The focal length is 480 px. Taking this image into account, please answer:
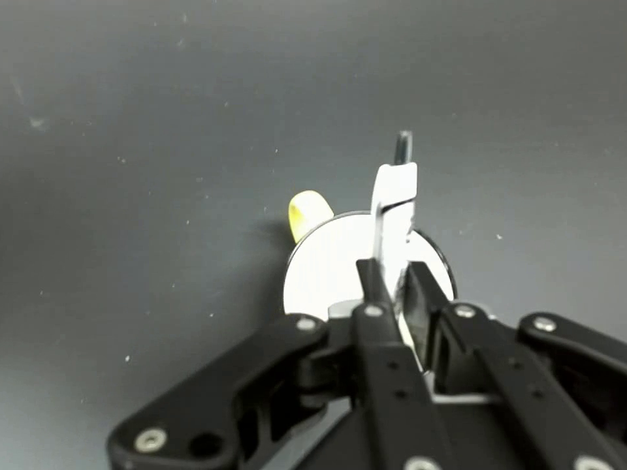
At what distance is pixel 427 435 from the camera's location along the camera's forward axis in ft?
0.249

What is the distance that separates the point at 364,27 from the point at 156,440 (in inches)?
15.97

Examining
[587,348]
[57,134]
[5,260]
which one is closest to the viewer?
[587,348]

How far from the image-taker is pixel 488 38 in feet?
1.398

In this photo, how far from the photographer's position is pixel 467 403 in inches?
3.78

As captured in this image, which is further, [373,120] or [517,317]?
[373,120]

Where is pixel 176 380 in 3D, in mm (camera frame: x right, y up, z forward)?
(-88, -93, 307)

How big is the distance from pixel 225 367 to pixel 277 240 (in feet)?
0.799

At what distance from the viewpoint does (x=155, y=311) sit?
320 mm

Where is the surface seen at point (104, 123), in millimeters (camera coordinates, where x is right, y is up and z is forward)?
(-159, 85, 364)

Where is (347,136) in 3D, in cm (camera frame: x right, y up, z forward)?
(2.6, 7.8, 38.0)

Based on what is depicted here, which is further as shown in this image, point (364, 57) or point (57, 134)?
point (364, 57)

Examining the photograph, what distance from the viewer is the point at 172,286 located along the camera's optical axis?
327 millimetres

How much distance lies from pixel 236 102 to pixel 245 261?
0.133 metres

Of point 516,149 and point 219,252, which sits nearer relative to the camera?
point 219,252

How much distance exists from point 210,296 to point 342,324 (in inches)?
8.36

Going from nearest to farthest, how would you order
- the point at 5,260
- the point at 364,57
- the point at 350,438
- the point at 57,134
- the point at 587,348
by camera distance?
the point at 350,438, the point at 587,348, the point at 5,260, the point at 57,134, the point at 364,57

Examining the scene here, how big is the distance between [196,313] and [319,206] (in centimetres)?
11.7

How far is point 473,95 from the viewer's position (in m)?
0.403

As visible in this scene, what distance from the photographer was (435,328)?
0.135 meters

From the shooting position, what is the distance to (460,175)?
1.236 ft

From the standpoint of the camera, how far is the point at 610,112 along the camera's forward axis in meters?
0.410

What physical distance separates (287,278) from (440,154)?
198 mm
